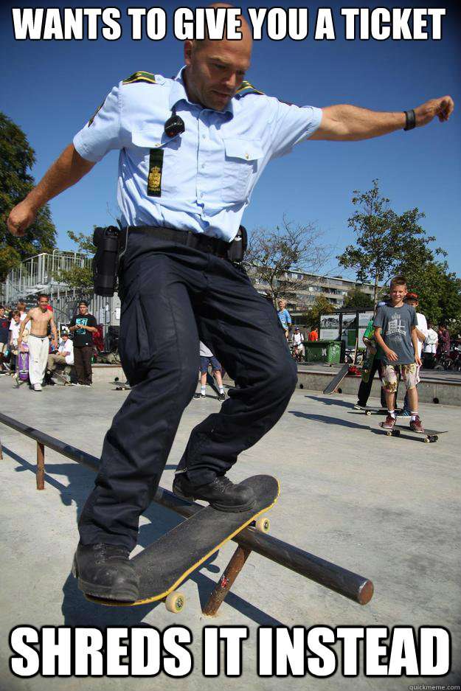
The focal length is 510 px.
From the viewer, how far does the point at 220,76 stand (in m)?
2.03

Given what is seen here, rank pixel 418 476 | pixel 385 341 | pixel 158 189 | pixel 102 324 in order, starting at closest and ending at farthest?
pixel 158 189
pixel 418 476
pixel 385 341
pixel 102 324

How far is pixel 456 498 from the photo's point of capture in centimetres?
398

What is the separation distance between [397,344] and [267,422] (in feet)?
17.3

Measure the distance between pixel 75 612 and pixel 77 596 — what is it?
0.15 meters

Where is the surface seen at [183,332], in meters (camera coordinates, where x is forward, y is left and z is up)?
(1.91, 0.18, 0.05)

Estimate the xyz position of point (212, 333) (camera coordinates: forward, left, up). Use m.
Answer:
(2.20, 0.08, 0.05)

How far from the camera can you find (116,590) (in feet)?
5.37

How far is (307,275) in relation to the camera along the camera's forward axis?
30.8 metres

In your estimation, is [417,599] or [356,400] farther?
[356,400]

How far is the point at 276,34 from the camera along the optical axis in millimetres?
3314

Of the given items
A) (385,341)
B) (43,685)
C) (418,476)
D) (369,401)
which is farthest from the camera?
(369,401)

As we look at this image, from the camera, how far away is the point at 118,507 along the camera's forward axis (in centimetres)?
179

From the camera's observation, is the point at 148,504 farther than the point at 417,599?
No

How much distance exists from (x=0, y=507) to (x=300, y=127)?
3035mm

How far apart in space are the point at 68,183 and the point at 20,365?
37.1 feet

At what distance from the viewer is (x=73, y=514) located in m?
3.34

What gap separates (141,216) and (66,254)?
102ft

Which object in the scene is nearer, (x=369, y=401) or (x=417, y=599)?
(x=417, y=599)

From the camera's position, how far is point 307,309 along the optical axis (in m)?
63.6

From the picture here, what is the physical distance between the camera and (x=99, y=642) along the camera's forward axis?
1.85 meters

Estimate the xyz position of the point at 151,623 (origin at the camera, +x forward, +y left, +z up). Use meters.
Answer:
(2.05, 0.32, -1.12)

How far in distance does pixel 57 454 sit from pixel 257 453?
2.07 metres
